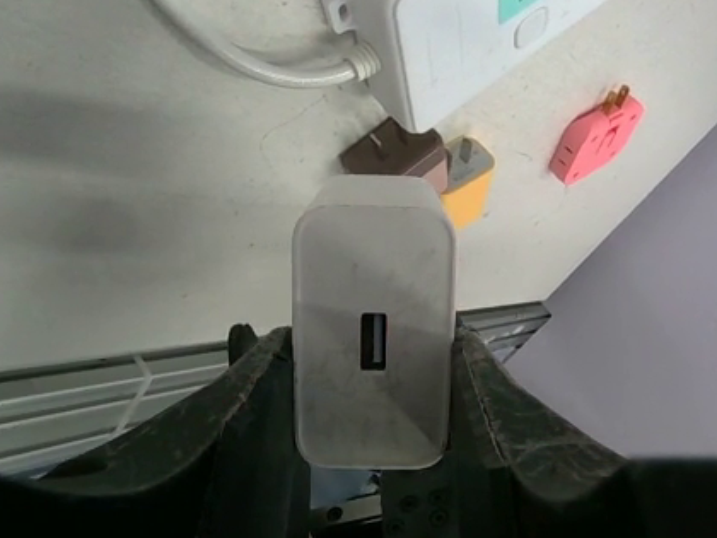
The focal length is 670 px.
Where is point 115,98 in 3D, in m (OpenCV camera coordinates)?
(-0.073, -0.051, 0.205)

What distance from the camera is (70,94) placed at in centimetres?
19.5

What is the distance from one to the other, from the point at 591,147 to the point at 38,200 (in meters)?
0.347

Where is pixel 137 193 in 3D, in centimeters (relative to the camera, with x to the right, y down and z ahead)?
(-7.8, -2.6, 24.2)

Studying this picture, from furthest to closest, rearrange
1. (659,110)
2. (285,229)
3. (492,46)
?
(659,110) > (285,229) > (492,46)

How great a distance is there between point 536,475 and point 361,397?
70 mm

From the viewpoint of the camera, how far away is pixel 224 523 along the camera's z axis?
8.3cm

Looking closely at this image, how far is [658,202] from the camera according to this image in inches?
29.13

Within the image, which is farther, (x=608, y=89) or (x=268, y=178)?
(x=608, y=89)

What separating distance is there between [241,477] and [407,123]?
19.0cm

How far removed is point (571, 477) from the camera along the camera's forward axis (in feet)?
0.219

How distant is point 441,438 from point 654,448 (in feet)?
2.386

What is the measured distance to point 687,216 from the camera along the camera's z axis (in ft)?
2.378

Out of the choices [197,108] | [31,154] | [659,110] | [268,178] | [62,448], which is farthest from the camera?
[659,110]

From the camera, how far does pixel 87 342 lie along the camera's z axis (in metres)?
0.291

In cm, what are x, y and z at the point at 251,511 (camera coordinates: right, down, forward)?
(-1.5, 3.5, 9.7)

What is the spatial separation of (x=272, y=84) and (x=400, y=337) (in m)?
0.125

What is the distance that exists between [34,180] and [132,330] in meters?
0.109

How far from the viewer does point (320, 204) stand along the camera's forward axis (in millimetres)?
127

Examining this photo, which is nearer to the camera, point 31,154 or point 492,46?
point 31,154

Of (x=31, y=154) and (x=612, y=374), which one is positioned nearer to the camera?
(x=31, y=154)

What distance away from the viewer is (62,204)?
0.224m

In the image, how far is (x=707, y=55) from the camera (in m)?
0.498
